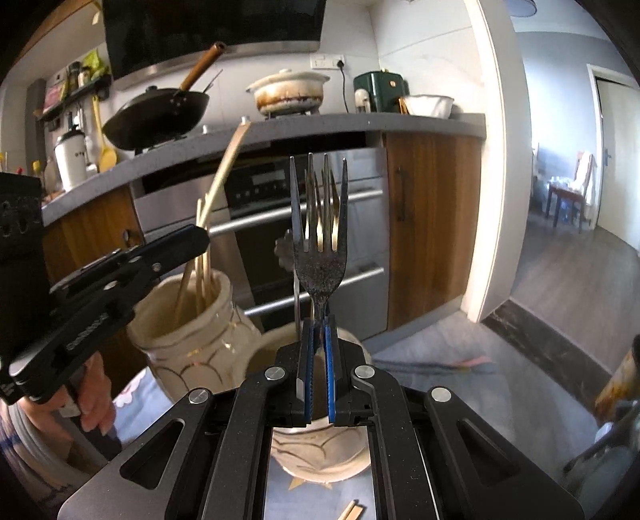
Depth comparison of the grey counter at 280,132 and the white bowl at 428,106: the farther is the white bowl.
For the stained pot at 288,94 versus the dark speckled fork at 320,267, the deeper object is the stained pot.
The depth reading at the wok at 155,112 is 17 in.
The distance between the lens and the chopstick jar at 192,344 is 5 in.
